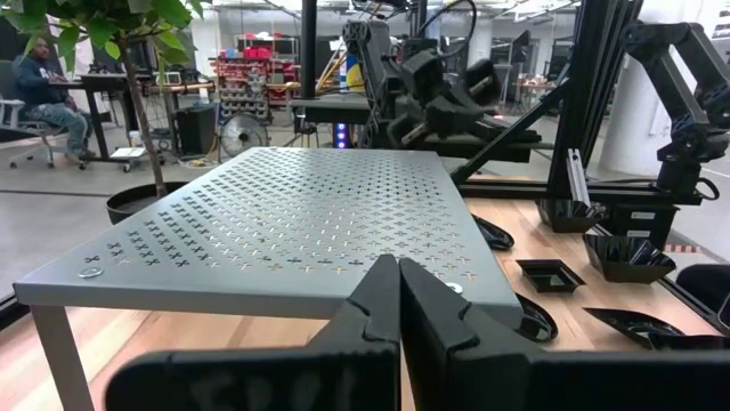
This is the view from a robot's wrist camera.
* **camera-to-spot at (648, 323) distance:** 37.8 cm
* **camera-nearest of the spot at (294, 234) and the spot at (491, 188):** the spot at (294, 234)
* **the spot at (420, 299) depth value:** 7.8 cm
